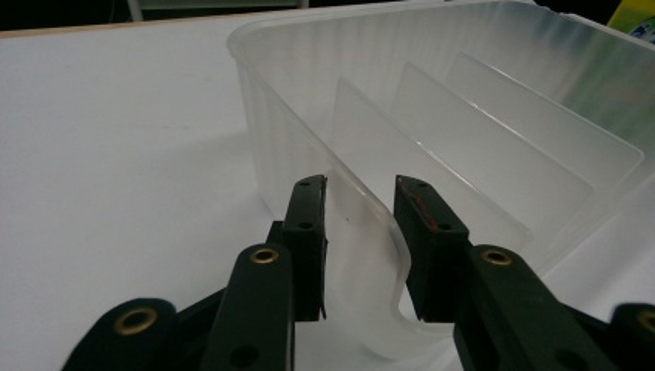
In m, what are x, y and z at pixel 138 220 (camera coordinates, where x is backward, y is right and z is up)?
(-0.181, -0.103, -0.019)

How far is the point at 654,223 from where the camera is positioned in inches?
9.04

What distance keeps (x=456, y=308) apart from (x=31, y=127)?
0.275 meters

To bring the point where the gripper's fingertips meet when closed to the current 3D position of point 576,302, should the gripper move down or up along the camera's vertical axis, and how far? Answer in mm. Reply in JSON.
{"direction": "down", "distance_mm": 55}

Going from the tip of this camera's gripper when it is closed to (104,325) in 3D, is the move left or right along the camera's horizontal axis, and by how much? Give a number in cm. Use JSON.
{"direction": "left", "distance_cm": 4.7}

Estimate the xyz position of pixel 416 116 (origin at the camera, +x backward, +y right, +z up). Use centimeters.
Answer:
(-22.6, 6.0, 4.6)

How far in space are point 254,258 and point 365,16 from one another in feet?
0.546

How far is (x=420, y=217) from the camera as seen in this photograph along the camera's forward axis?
8.1 cm

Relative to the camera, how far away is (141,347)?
0.051m

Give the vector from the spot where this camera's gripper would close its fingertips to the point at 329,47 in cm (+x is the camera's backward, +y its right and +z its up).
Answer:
(-7.1, -0.8, 8.4)

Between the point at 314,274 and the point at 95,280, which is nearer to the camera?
the point at 314,274

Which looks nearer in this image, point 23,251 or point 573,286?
point 23,251

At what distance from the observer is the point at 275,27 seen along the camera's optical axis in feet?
0.524

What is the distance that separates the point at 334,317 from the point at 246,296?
0.109m

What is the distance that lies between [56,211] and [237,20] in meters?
0.287

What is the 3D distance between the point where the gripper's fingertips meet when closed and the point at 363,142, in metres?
0.095

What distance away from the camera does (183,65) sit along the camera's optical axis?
11.68 inches

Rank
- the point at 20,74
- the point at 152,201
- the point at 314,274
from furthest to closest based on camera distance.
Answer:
1. the point at 20,74
2. the point at 152,201
3. the point at 314,274

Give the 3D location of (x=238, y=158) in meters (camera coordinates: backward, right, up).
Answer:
(-0.224, -0.059, 0.018)

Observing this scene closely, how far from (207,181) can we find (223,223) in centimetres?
3.4

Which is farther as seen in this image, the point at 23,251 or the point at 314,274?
the point at 23,251

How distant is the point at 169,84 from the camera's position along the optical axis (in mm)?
274

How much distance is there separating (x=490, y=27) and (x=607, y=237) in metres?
0.166

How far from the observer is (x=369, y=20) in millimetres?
191

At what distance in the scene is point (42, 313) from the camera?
144mm

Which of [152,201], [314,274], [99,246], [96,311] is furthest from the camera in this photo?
[152,201]

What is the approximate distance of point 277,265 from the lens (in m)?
0.066
